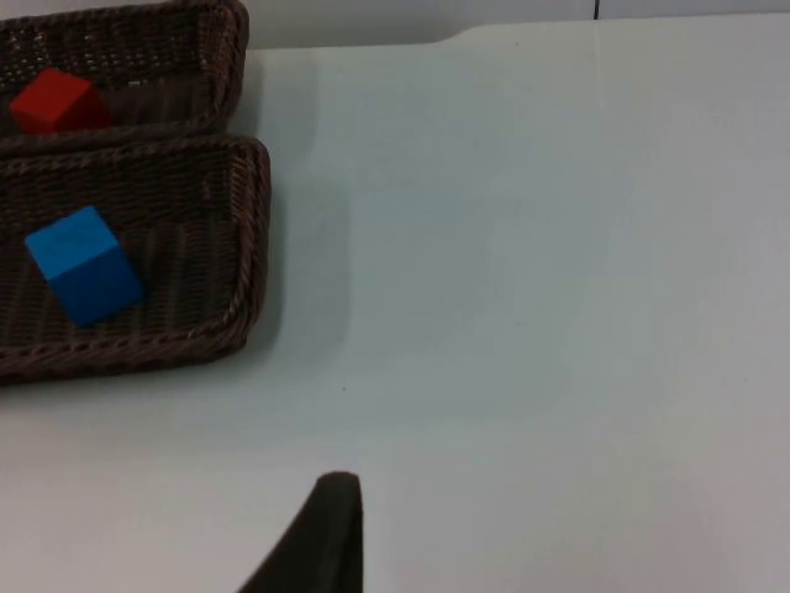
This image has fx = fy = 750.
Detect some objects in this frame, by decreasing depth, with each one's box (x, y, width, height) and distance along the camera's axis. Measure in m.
brown wicker basket: [0, 0, 248, 157], 0.698 m
red cube: [10, 68, 102, 67], 0.595 m
brown wicker basket: [0, 136, 270, 247], 0.571 m
blue cube: [25, 206, 118, 121], 0.484 m

